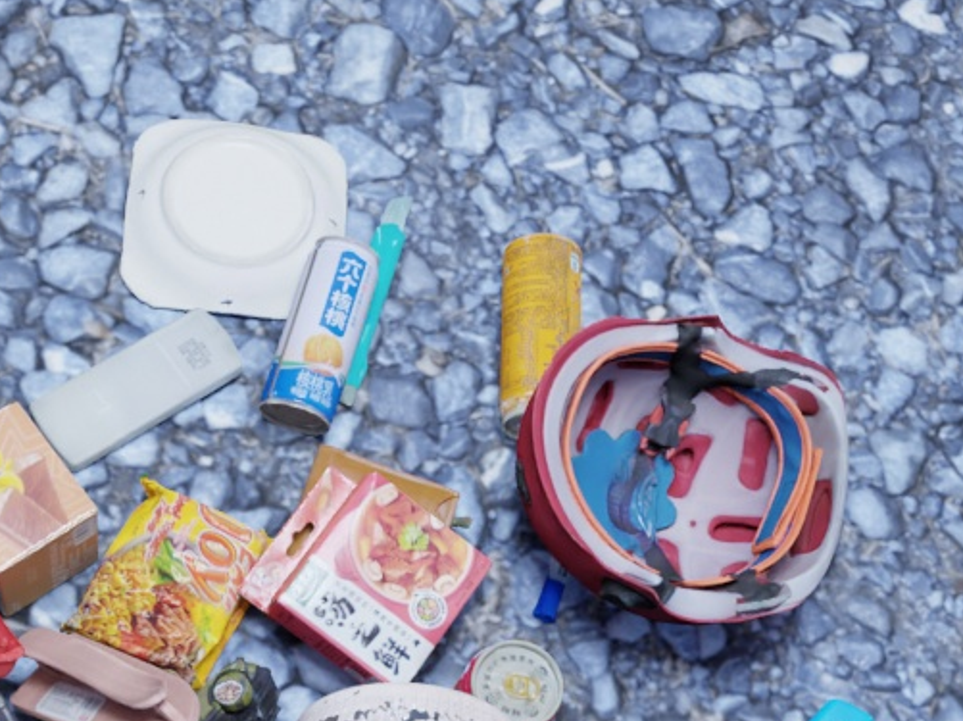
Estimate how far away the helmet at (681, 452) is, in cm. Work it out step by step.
Opposite edges: (518, 470), (847, 470)
Actual size parallel to the image plane ≈ 22.2 cm
Size in the image = 847 - 518 = 329 px
Focal length ≈ 1760 px
Distance = focal length × actual size / size in the image = 1760 × 22.2 / 329 = 118.8 cm
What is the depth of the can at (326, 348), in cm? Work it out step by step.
Opposite edges: (354, 240), (291, 426)
Actual size parallel to the image plane ≈ 13.9 cm
Size in the image = √((354 - 291)² + (426 - 240)²) = 196 px
Distance = focal length × actual size / size in the image = 1760 × 13.9 / 196 = 124.8 cm
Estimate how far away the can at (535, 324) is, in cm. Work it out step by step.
Opposite edges: (521, 236), (514, 440)
Actual size parallel to the image plane ≈ 14.8 cm
Size in the image = √((521 - 514)² + (440 - 236)²) = 204 px
Distance = focal length × actual size / size in the image = 1760 × 14.8 / 204 = 127.7 cm
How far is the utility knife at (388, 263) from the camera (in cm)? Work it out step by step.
Opposite edges: (402, 196), (342, 404)
Actual size parallel to the image plane ≈ 15.8 cm
Size in the image = √((402 - 342)² + (404 - 196)²) = 216 px
Distance = focal length × actual size / size in the image = 1760 × 15.8 / 216 = 128.7 cm
